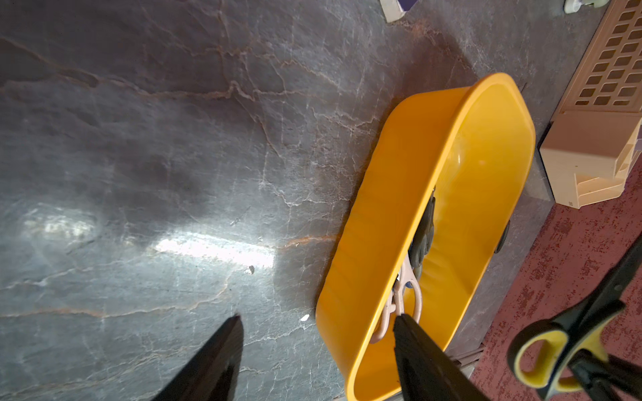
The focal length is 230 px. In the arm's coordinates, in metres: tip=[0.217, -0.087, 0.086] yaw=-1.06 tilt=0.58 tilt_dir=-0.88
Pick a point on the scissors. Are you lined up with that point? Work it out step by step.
Scissors: at (569, 333)
Going straight down, the gripper lands at: (258, 241)
Offset right in the image ≈ 0.179 m
Offset up in the image ≈ -0.065 m
Image right, in the arm's axes = (cos(yaw), sin(yaw)) = (cos(-1.06), sin(-1.06)) = (0.489, -0.872)
Image up, in the arm's axes = (-sin(yaw), cos(yaw)) = (0.872, 0.489)
Move = offset right × image right + offset up × image up = 0.179 × (0.489, -0.872) + (-0.065) × (0.872, 0.489) = (0.031, -0.188) m
Target = tip + move = (0.217, -0.087) + (0.031, -0.188) = (0.248, -0.275) m
Length of the move = √(0.031² + (-0.188)²) = 0.191 m
Lined up (within 0.02 m)? 0.191 ≥ 0.02, so no
